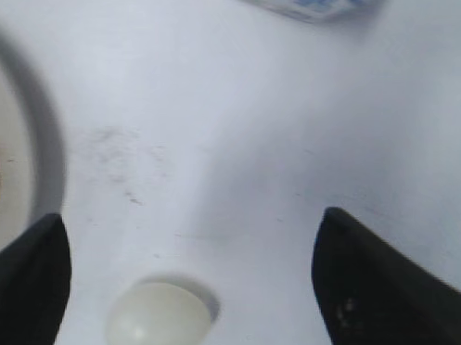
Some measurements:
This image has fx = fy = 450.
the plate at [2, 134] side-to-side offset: 11.0 cm left
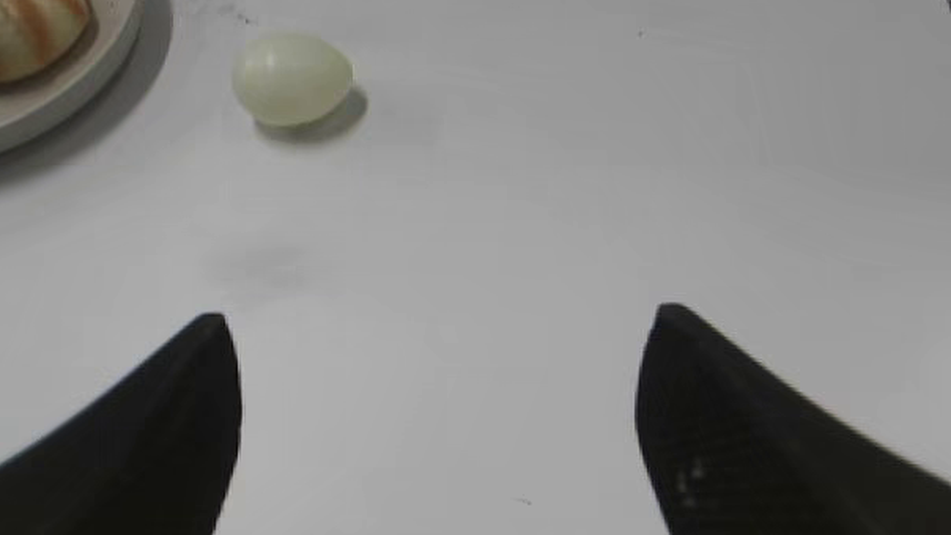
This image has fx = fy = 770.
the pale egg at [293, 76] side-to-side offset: 6.8 cm left
